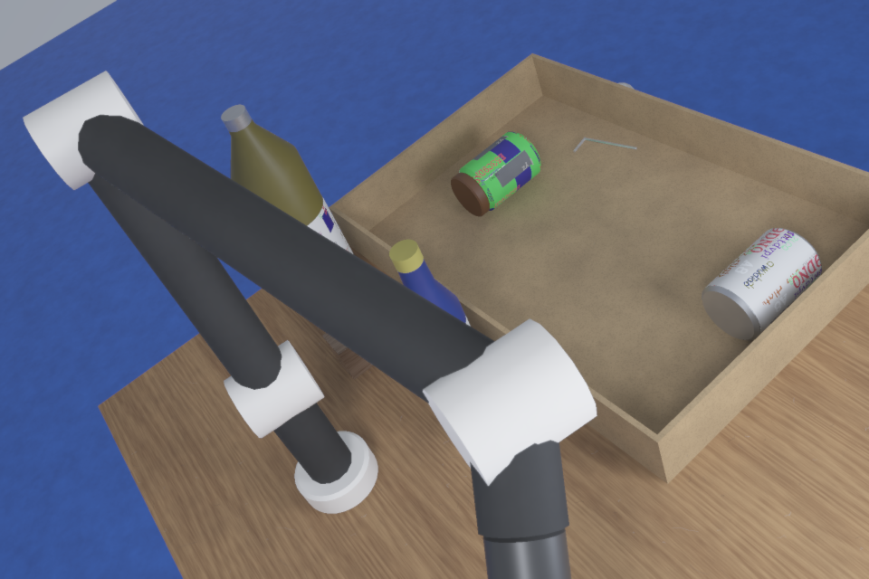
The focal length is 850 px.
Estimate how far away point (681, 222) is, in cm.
106.4
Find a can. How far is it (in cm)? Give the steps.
Position in the image: (761, 283)
Opposite edges: (718, 325), (806, 240)
Span in pixels = √((806 − 718)² + (325 − 240)²) = 122 px
Actual span ≈ 12.5 cm
Depth = focal length × actual span / span in pixels = 850 × 12.5 / 122 = 87.1 cm
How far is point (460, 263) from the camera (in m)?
1.139
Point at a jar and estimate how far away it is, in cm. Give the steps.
Position in the image: (496, 174)
Opposite edges: (460, 202), (532, 145)
Span in pixels = √((532 − 460)² + (202 − 145)²) = 92 px
Actual span ≈ 12.6 cm
Depth = focal length × actual span / span in pixels = 850 × 12.6 / 92 = 116.4 cm
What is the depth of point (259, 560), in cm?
92.5
